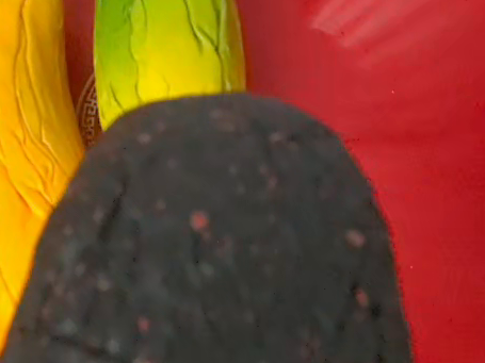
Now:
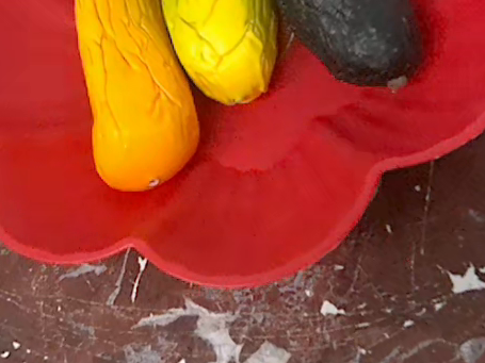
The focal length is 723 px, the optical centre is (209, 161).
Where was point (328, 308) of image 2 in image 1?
out of view
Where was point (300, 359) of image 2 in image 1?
out of view
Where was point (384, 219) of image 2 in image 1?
out of view
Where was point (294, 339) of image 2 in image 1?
out of view
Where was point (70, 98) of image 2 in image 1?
out of view
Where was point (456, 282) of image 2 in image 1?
out of view
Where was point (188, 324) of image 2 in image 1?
out of view
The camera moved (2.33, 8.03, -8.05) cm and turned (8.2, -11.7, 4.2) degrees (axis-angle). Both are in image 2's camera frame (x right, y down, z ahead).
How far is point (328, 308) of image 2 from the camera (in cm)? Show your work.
Match in image 1: out of view, so can't triangulate
Depth ~ 27.2 cm
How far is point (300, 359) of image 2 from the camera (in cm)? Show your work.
Match in image 1: out of view, so can't triangulate
Depth ~ 26.8 cm
